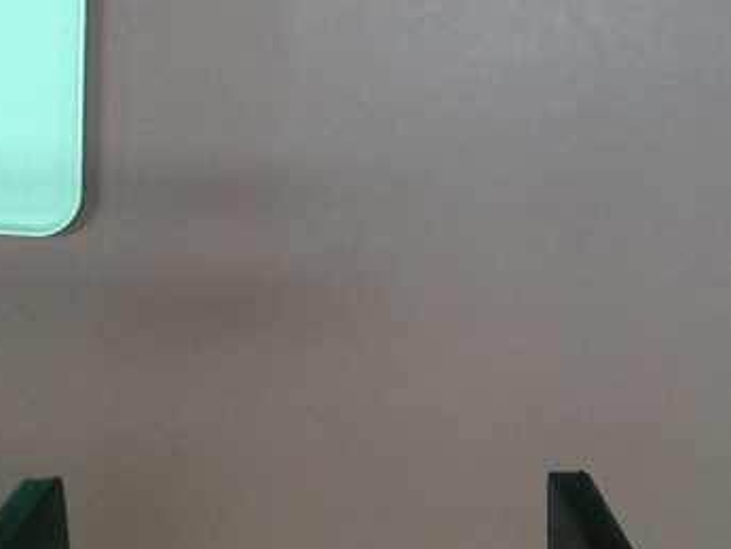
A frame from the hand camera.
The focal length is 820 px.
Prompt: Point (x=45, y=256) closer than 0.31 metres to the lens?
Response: No.

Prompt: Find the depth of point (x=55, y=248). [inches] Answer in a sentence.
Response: The distance between the lens and point (x=55, y=248) is 25.1 inches.

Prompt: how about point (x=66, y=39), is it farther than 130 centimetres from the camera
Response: No.

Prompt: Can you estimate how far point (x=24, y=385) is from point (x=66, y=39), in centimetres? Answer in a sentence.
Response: Measured in 3D, the distance from point (x=66, y=39) to point (x=24, y=385) is 27.8 centimetres.

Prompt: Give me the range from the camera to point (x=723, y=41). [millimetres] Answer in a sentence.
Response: From the lens, point (x=723, y=41) is about 590 millimetres away.

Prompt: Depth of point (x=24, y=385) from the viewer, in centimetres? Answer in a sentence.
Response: From the viewpoint of this photo, point (x=24, y=385) is 66.5 centimetres away.

